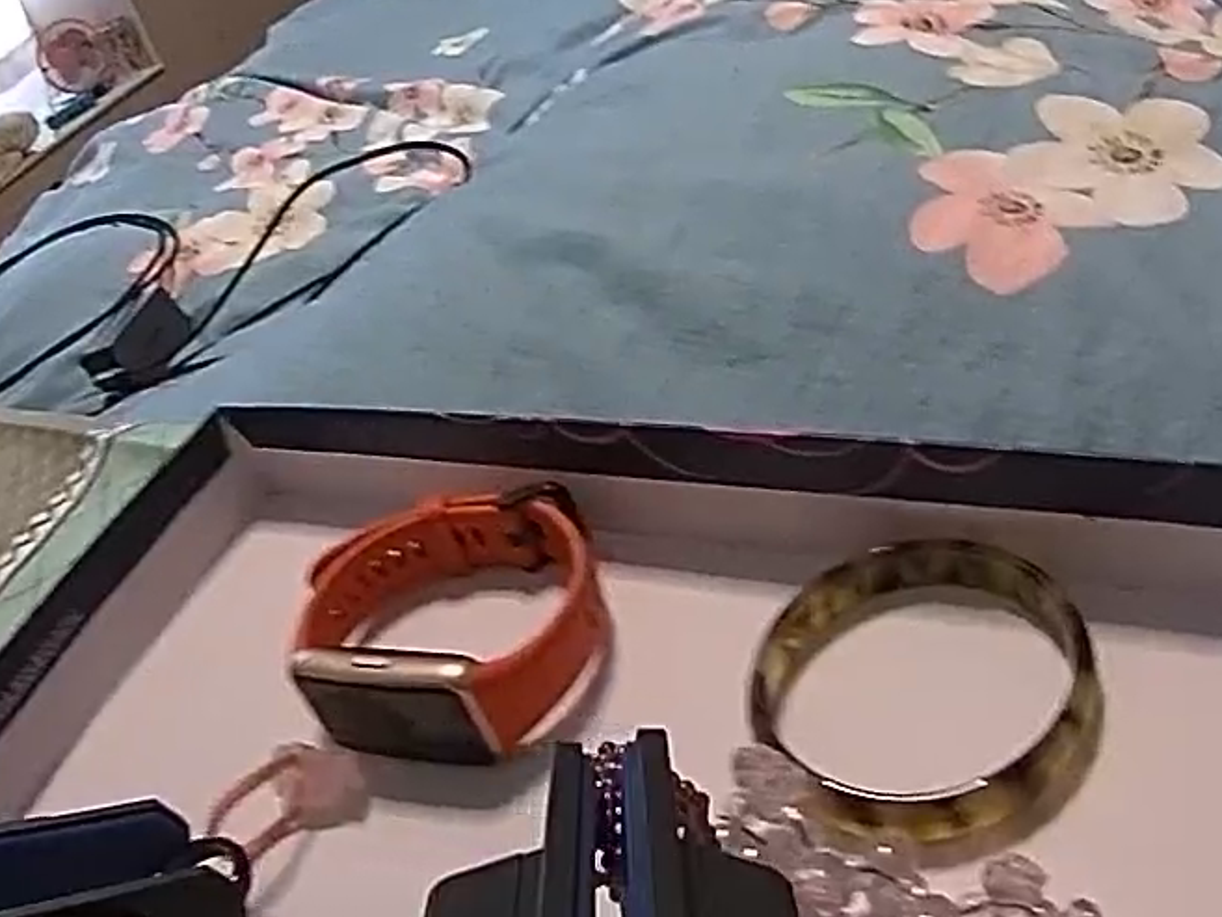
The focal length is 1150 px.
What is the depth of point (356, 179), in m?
0.804
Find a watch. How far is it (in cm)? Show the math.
Pixel: (408, 705)
Opposite edges: (290, 675), (602, 595)
Size in pixels = √((602 − 290)² + (675 − 595)²) = 322 px
True size ≈ 6.3 cm
Distance from the camera = focal length × true size / size in pixels = 1150 × 6.3 / 322 = 22.5 cm
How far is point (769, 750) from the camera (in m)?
0.187
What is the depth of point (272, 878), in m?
0.212
